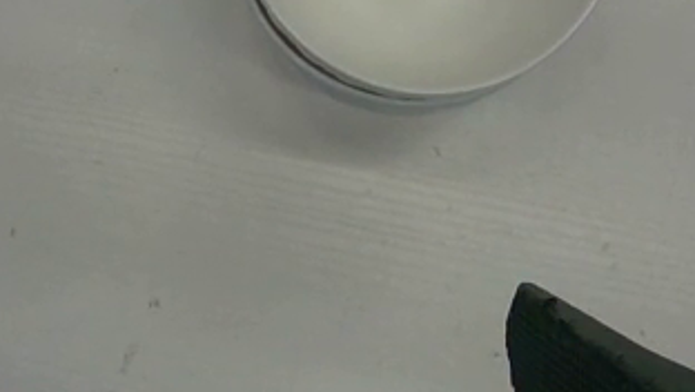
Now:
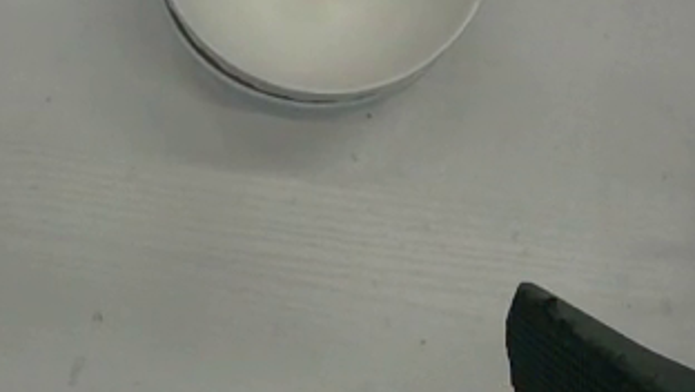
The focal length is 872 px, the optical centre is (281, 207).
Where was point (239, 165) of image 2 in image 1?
[314, 153]
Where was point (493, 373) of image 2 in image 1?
out of view
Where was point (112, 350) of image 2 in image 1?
[168, 339]
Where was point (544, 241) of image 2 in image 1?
[637, 256]
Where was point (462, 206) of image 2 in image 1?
[550, 212]
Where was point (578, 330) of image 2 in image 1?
on the gripper
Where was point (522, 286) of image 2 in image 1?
on the gripper
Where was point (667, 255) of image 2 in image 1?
out of view
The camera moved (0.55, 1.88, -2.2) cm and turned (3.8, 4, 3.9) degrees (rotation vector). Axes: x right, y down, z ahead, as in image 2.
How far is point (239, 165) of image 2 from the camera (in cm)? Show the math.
In image 1: (314, 153)
Lens distortion: small
Corrected for the turn = (314, 153) rotated by (-3.8, -4, -3.9) degrees = (251, 211)
Shift in y = 211 - 165 = 46 px
Pixels from centre = 211 - 207 = 4 px
Depth = (focal length * move down - pixels from centre * move ahead) / shift = (872 * 1.88 - 4 * (-2.2)) / 46 = (1639.36 - (-8.8)) / 46 = 1648.16 / 46 = 35.8 cm
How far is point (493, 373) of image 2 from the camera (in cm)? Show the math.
In image 1: out of view, so can't triangulate
Depth ≈ 35.6 cm
